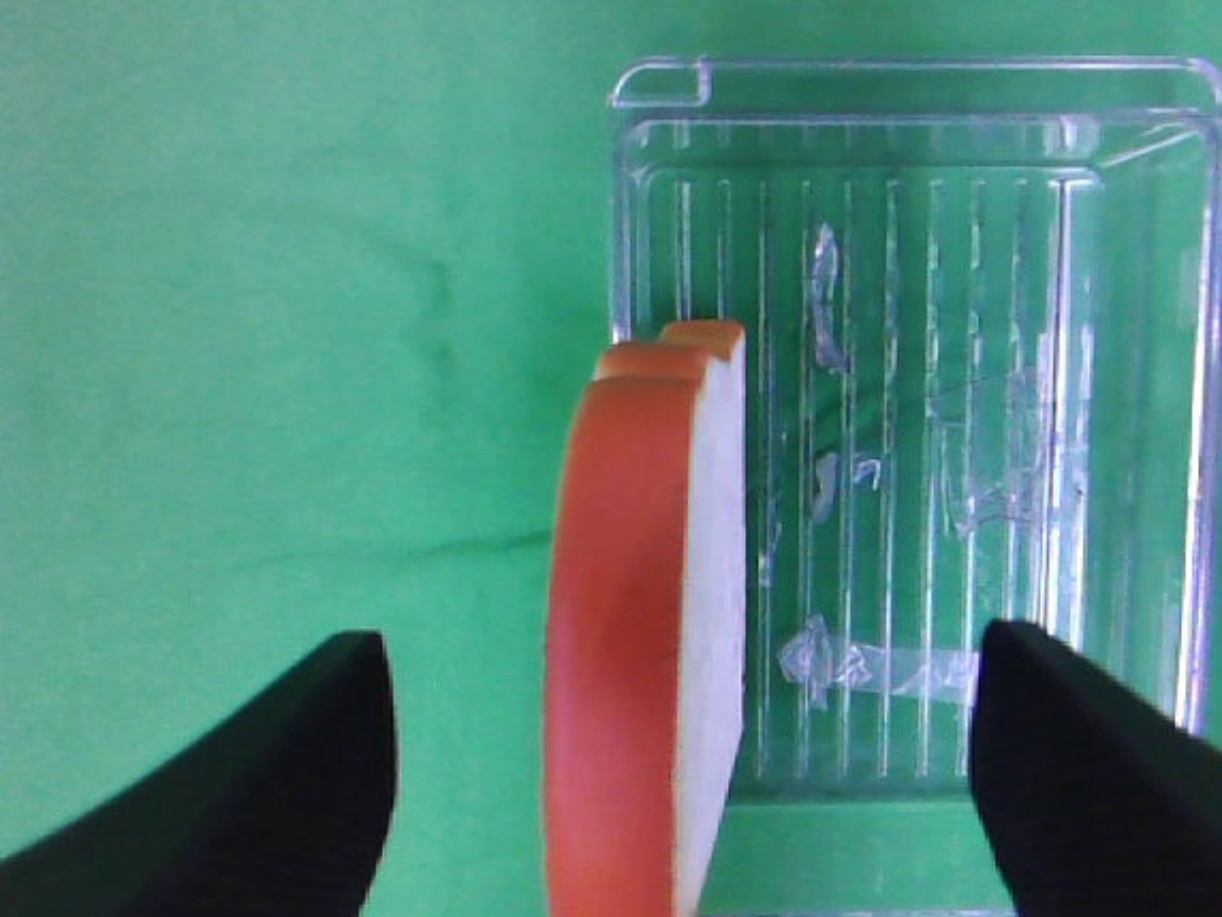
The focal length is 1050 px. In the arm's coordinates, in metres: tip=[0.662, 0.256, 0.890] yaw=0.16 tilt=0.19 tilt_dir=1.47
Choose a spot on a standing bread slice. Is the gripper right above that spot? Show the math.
Standing bread slice: at (618, 663)
Spot straight below the gripper: (666, 622)
Offset right in the image ≈ -0.006 m
Offset up in the image ≈ -0.005 m
Image right, in the arm's axes = (cos(yaw), sin(yaw)) = (cos(0.16), sin(0.16)) = (0.987, 0.159)
Image up, in the arm's axes = (-sin(yaw), cos(yaw)) = (-0.159, 0.987)
Move = offset right · image right + offset up · image up = -0.006 · (0.987, 0.159) + (-0.005) · (-0.159, 0.987) = (-0.005, -0.006) m
Goal = tip + move = (0.662, 0.256) + (-0.005, -0.006) = (0.657, 0.250) m
Distance to move = √((-0.005)² + (-0.006)²) = 0.008 m
Lined up (within 0.02 m)? 0.008 < 0.02, so yes
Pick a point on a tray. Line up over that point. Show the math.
Tray: at (962, 276)
Spot straight below the gripper: (666, 622)
Offset right in the image ≈ 0.085 m
Offset up in the image ≈ 0.043 m
Image right, in the arm's axes = (cos(yaw), sin(yaw)) = (cos(0.16), sin(0.16)) = (0.987, 0.159)
Image up, in the arm's axes = (-sin(yaw), cos(yaw)) = (-0.159, 0.987)
Move = offset right · image right + offset up · image up = 0.085 · (0.987, 0.159) + 0.043 · (-0.159, 0.987) = (0.077, 0.056) m
Goal = tip + move = (0.662, 0.256) + (0.077, 0.056) = (0.739, 0.312) m
Distance to move = √(0.077² + 0.056²) = 0.095 m
Lined up before the move (within 0.02 m)? 0.095 ≥ 0.02, so no
